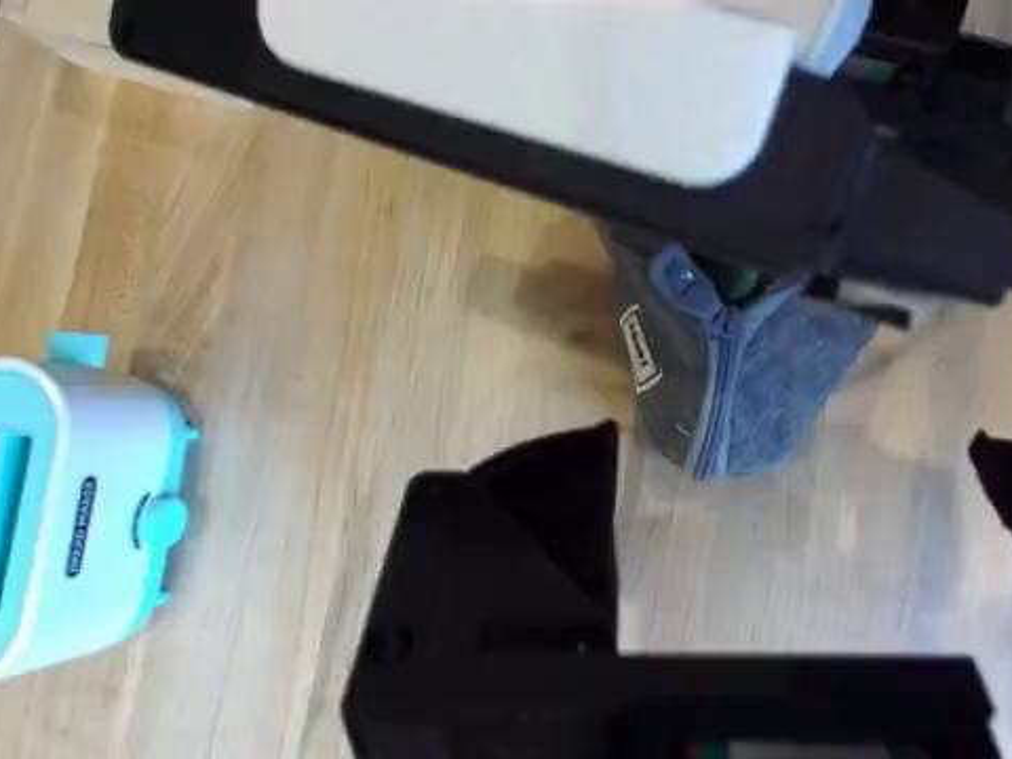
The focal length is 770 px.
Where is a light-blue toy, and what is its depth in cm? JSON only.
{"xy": [49, 507], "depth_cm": 31.2}
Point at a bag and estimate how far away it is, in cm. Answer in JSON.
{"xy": [745, 391], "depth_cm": 31.2}
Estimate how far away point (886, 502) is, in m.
0.37
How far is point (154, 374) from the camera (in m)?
0.41
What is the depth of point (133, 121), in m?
0.43
